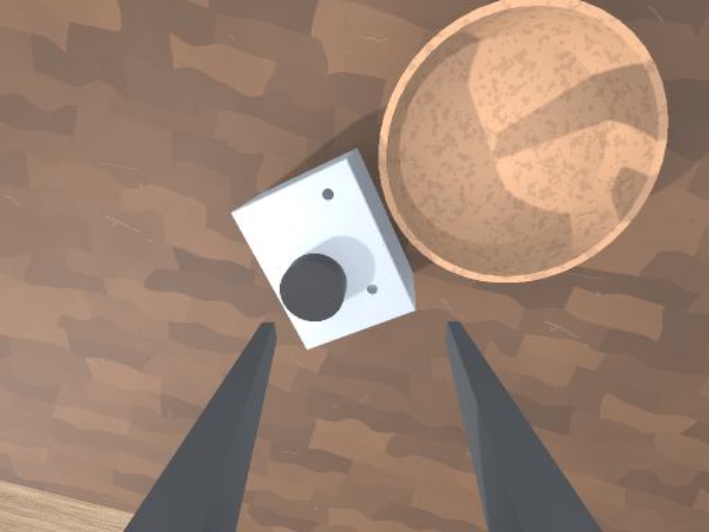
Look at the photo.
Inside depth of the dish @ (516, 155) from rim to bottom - 3 centimeters
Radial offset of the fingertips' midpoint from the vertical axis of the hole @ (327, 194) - 5 centimeters
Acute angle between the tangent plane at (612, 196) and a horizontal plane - 81°
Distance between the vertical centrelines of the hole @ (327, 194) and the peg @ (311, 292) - 4 centimeters
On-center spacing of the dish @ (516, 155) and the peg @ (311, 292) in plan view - 10 centimeters
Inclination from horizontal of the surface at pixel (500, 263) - 83°
